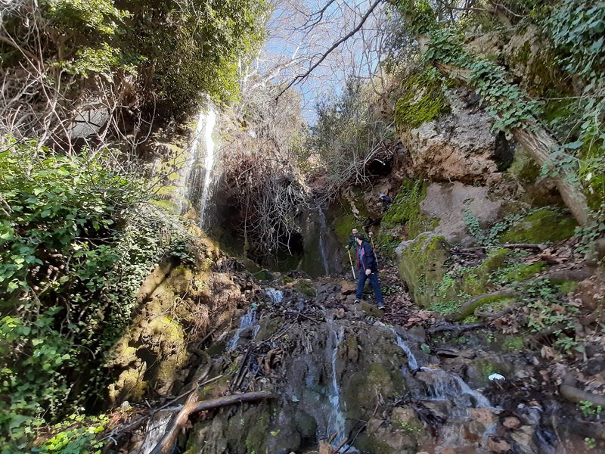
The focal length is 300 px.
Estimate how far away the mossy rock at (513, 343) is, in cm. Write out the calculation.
Opposite edges: (501, 344), (525, 344)
Physical size ≈ 35.0 cm
Size in the image = 525 − 501 = 24 px
Distance = focal length × physical size / size in the image = 300 × 35.0 / 24 = 437.5 cm
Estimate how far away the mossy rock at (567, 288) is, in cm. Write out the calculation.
Opposite edges: (557, 292), (577, 282)
Physical size ≈ 32.6 cm
Size in the image = √((577 − 557)² + (292 − 282)²) = 22 px
Distance = focal length × physical size / size in the image = 300 × 32.6 / 22 = 444.5 cm
